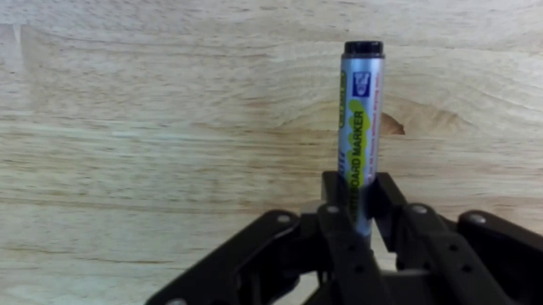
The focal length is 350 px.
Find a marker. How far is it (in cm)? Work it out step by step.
Pixel: (362, 62)
Edges: (338, 139), (378, 142)
Apparent size = sqrt((378 - 338)**2 + (142 - 139)**2) = 40 px
True size ~ 1.7 cm
Depth = focal length * true size / apparent size = 350 * 1.7 / 40 = 14.9 cm
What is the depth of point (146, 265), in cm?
23.8
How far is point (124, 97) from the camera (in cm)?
20.5
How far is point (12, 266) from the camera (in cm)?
23.9
